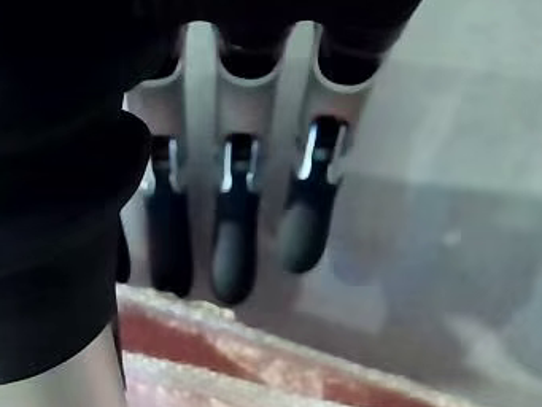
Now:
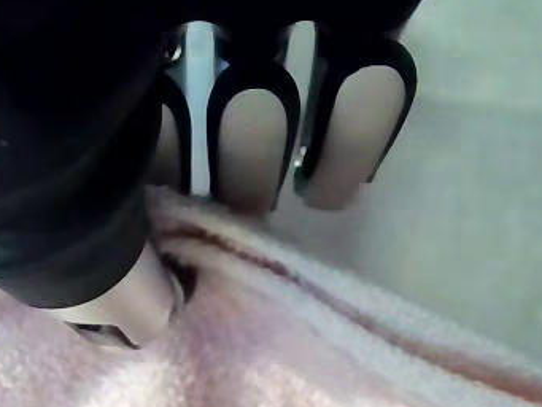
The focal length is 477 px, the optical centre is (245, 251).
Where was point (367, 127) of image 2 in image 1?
moved
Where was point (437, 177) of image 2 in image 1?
[472, 47]
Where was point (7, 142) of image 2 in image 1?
on the gripper
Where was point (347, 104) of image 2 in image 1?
moved
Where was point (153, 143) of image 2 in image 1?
on the gripper
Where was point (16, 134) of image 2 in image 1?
on the gripper
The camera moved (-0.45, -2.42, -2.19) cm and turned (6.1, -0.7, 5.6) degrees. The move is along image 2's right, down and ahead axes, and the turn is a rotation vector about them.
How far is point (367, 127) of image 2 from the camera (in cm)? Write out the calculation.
In image 1: it moved, so can't triangulate
Depth ≈ 8.7 cm
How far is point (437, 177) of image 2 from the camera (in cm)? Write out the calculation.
In image 1: (472, 47)
Lens distortion: small
With the camera's turn undone = (472, 47) rotated by (-6.1, 0.7, -5.6) degrees = (452, 83)
Parallax in y = 83 - 177 = -94 px
Pixels from centre = 83 - 251 = -168 px
Depth = (focal length * move down - pixels from centre * move ahead) / parallax = (477 * (-2.42) - (-168) * (-2.19)) / (-94) = (-1154.34 - 367.92) / (-94) = -1522.26 / (-94) = 16.2 cm
